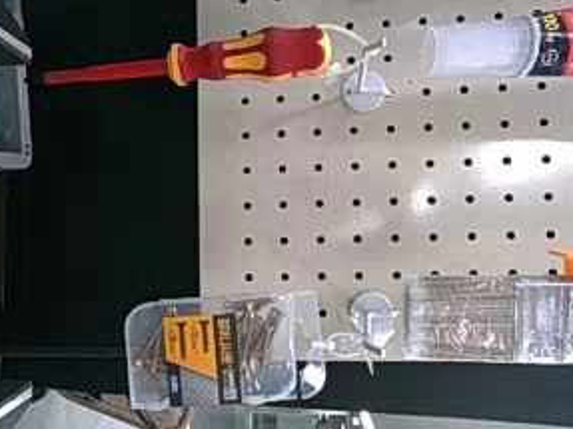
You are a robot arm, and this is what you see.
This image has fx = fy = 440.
distance from the screw pack near (210, 358) to the spot at pixel (198, 146) is roughly 20.3 centimeters
distance from the spot at pixel (342, 354) to the spot at pixel (522, 340) is roughly 10.1 centimeters
distance from the spot at pixel (438, 246) to the spot at pixel (16, 354) is roughly 37.0 centimeters
